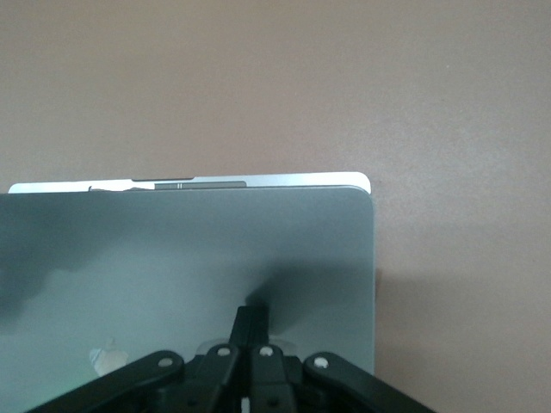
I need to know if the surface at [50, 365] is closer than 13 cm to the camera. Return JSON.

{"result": false}

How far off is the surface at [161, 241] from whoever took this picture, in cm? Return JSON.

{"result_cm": 16.6}

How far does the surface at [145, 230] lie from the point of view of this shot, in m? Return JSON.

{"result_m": 0.166}

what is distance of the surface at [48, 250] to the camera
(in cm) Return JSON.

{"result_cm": 17.8}

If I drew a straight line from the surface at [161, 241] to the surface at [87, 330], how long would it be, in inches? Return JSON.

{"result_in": 2.9}

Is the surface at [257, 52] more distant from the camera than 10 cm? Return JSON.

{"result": true}

